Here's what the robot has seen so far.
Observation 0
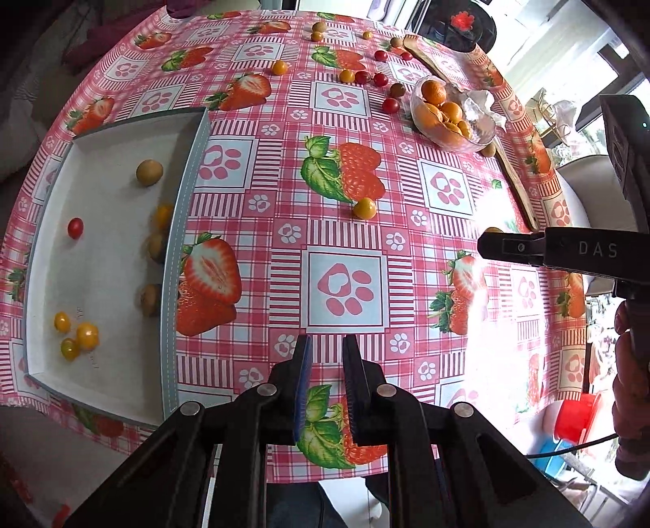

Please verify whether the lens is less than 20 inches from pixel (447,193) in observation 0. Yes
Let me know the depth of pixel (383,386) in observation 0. It's about 3.2 inches away.
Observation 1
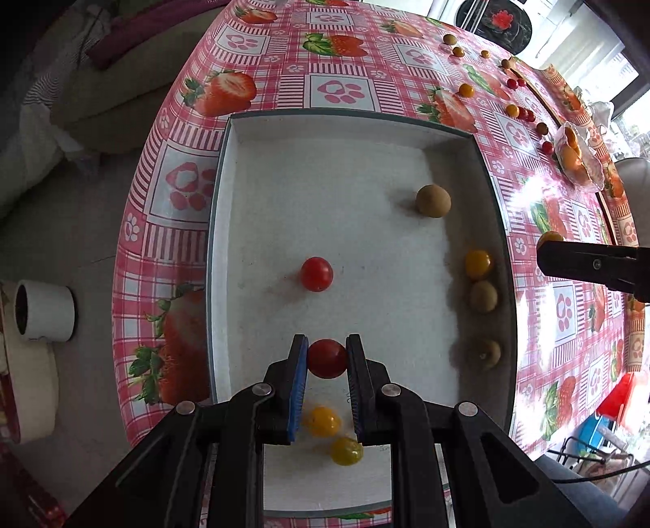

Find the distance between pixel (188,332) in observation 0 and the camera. 7.1 inches.
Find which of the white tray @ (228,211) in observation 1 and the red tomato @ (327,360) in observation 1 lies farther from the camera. The white tray.
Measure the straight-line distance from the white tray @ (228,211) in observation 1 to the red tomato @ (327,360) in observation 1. About 5.0 inches apart.
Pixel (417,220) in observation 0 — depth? Maybe 9.4 inches.
